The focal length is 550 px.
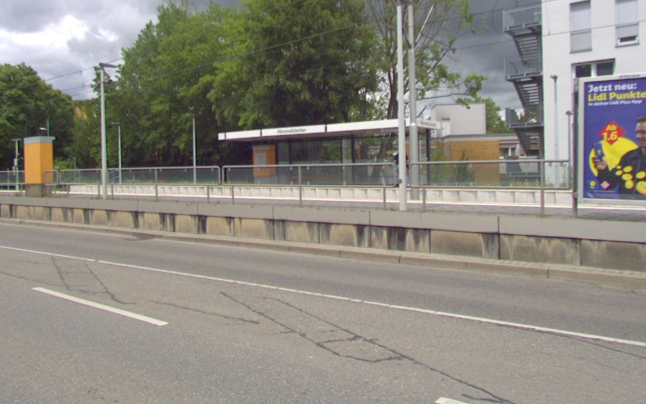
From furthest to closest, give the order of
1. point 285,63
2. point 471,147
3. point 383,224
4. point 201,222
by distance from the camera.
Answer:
point 471,147 > point 285,63 > point 201,222 > point 383,224

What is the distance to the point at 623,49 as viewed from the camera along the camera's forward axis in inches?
1101

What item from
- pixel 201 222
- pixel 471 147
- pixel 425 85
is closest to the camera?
pixel 201 222

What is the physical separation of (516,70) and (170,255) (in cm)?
3324

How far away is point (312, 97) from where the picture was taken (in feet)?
87.6

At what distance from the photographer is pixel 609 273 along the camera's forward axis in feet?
27.3

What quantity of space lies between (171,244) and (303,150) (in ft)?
96.6

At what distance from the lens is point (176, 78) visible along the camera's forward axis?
133 ft

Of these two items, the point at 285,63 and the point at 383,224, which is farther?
the point at 285,63

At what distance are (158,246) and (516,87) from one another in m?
32.3

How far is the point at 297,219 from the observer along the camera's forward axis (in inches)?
464

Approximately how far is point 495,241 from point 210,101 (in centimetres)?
3453

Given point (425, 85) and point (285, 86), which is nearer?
point (285, 86)

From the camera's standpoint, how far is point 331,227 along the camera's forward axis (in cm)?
1135

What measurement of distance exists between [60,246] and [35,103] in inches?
2173

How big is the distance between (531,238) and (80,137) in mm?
54540

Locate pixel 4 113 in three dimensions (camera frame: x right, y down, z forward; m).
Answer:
(-35.95, -9.66, 58.71)

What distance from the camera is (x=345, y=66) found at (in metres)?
29.0

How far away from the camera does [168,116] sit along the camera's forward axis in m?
43.1

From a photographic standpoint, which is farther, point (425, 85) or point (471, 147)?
point (471, 147)

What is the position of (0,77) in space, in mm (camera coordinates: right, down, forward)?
(-37019, -13825, 59500)

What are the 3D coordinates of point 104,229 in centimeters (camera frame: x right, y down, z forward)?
(-605, 74, 1484)

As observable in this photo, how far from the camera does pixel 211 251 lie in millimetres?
11150
